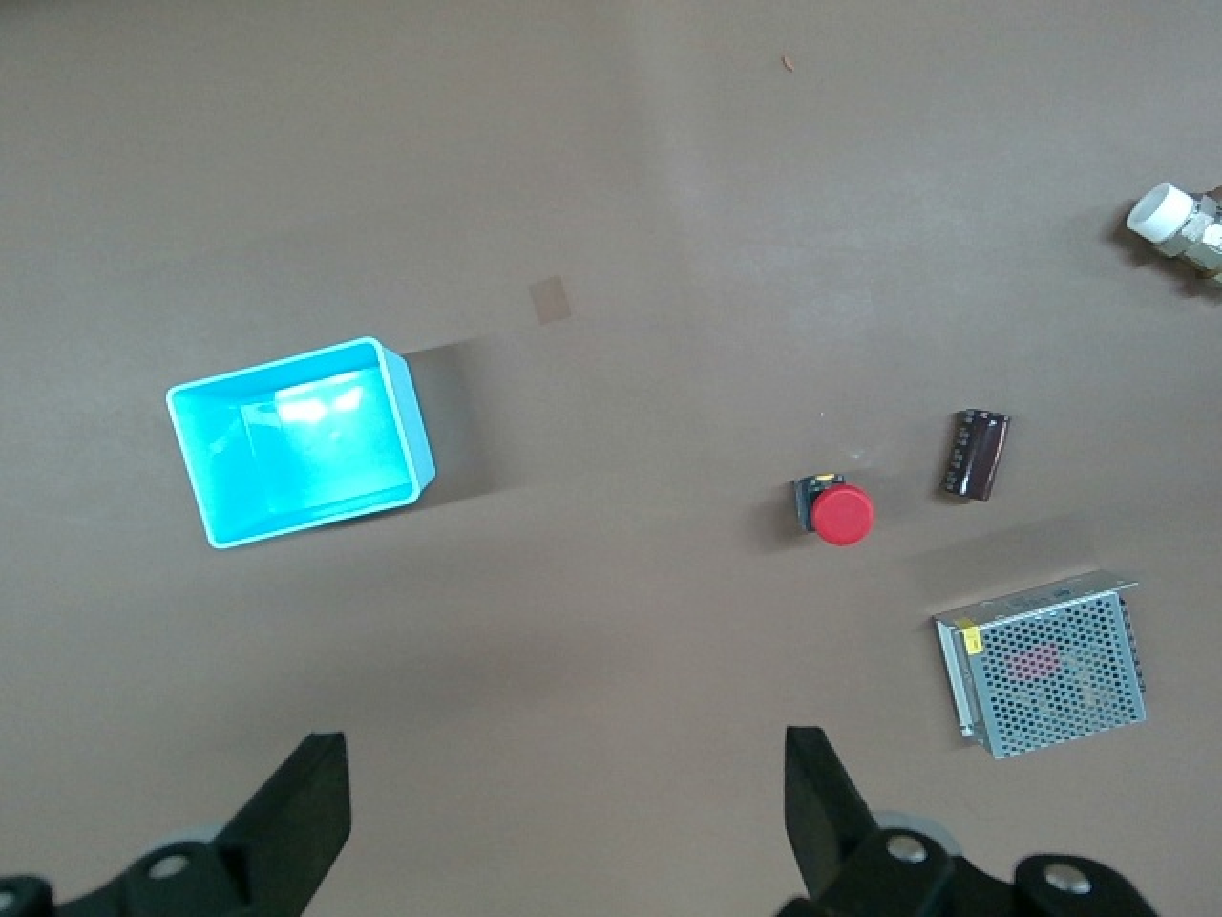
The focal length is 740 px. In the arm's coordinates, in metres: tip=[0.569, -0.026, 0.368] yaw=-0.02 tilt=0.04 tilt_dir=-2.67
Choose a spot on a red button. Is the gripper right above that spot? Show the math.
Red button: pixel (842, 511)
Going straight down, the gripper lands at: (622, 496)
Offset right in the picture ≈ 0.140 m
Offset up in the picture ≈ 0.000 m
Picture right, in the arm's axes = (cos(yaw), sin(yaw)) = (cos(-0.02), sin(-0.02)) = (1.000, -0.020)
Picture up, in the arm's axes = (-sin(yaw), cos(yaw)) = (0.020, 1.000)
Move = offset right * picture right + offset up * picture up = 0.140 * (1.000, -0.020) + 0.000 * (0.020, 1.000) = (0.140, -0.003) m
Target = tip + move = (0.569, -0.026) + (0.140, -0.003) = (0.709, -0.029) m
Length of the move = sqrt(0.140^2 + (-0.003)^2) = 0.140 m
Lined up (within 0.02 m)? 0.140 >= 0.02, so no
